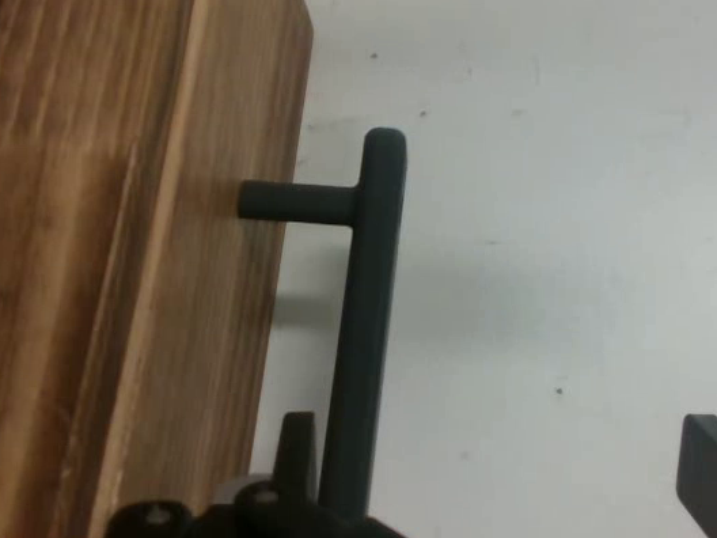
Please report the distance between the lens and the handle bar at <361, 330>. Report lengths in millimetres. Tell me briefly.
Answer: Roughly 255 mm from the viewpoint.
Say the depth of the surface at <595, 83>. Report lengths in millimetres. Answer in a sentence.
Answer: It's roughly 349 mm from the lens.
What's the distance from my viewpoint to the surface at <545, 162> in millimetres? Tell me briefly.
Answer: Roughly 342 mm.
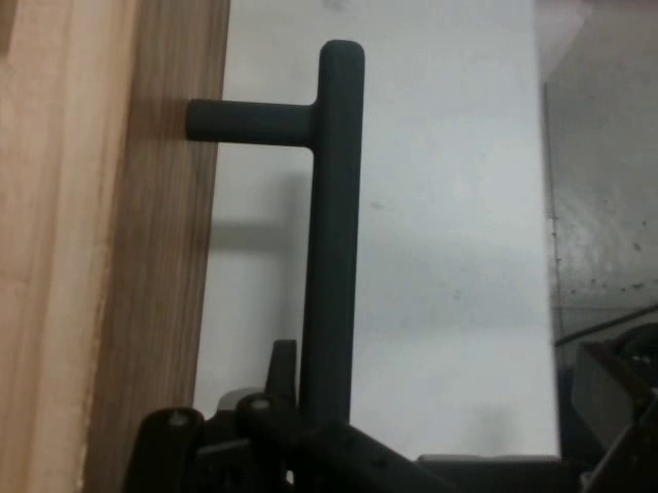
Please report the distance between the lens and the surface at <504, 417>. Report lengths in millimetres. Tell me briefly.
Answer: Roughly 251 mm from the viewpoint.
Say the depth of the surface at <642, 171>. Report lengths in millimetres. Answer in a sentence.
Answer: It's roughly 891 mm from the lens.
What's the distance from my viewpoint to the surface at <399, 364> in millimetres? Tell me briefly.
Answer: Roughly 254 mm.
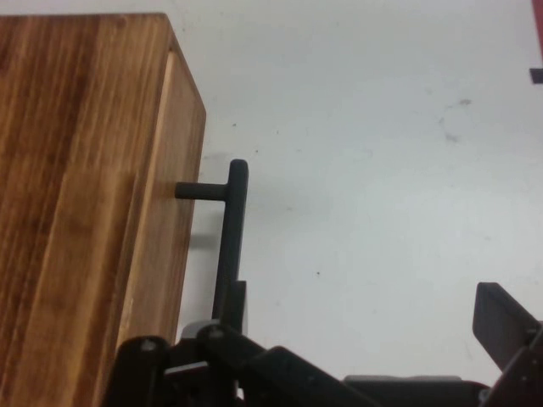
Please report the distance between the lens and the handle at <231, 220>. Report lengths in millimetres. Tell me briefly.
Answer: Roughly 385 mm from the viewpoint.
Say the depth of the surface at <36, 188>. Report lengths in millimetres. Answer in a sentence.
Answer: It's roughly 334 mm from the lens.
What's the distance from my viewpoint to the box at <77, 187> in millimetres? Tell me briefly.
Answer: Roughly 332 mm.
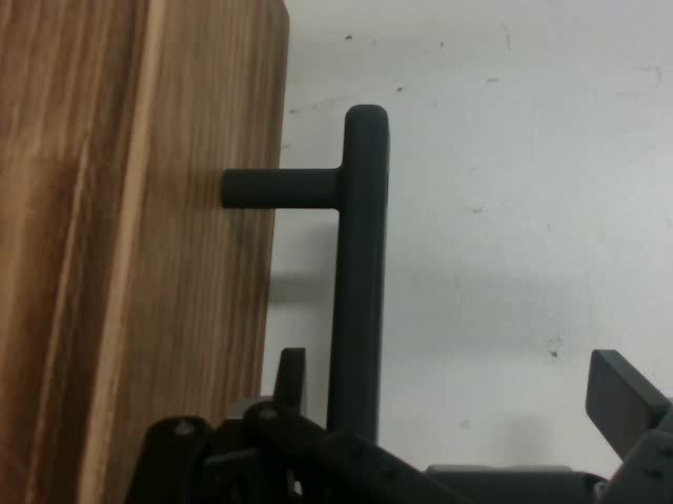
Please report the distance between the lens and the surface at <551, 360>. Report lengths in millimetres. Tell me briefly.
Answer: Roughly 247 mm from the viewpoint.
Say the depth of the handle at <357, 263>. Report lengths in millimetres. Answer in a sentence.
Answer: It's roughly 194 mm from the lens.
What's the distance from my viewpoint to the surface at <80, 222> in millimetres? Tell me briefly.
Answer: Roughly 145 mm.
